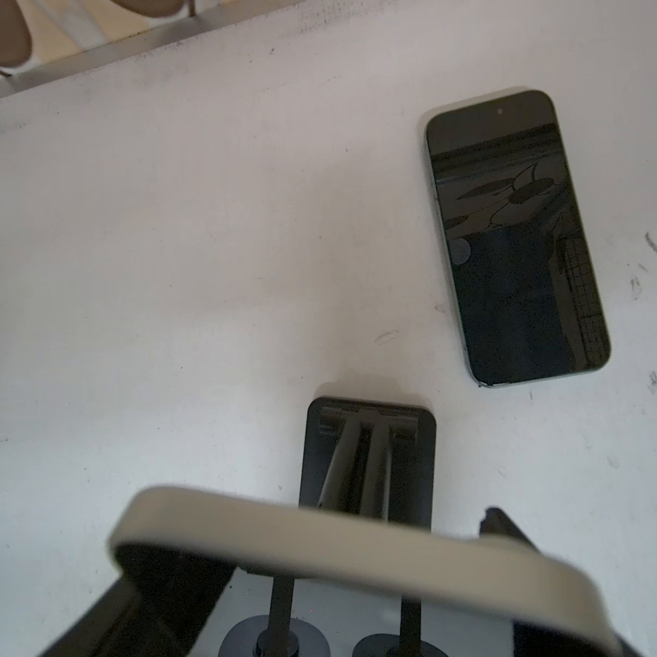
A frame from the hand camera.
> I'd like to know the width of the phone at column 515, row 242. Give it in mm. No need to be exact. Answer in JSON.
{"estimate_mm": 72}
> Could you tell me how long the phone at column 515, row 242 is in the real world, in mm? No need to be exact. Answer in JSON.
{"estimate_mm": 151}
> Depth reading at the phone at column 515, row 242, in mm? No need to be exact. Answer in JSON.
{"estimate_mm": 204}
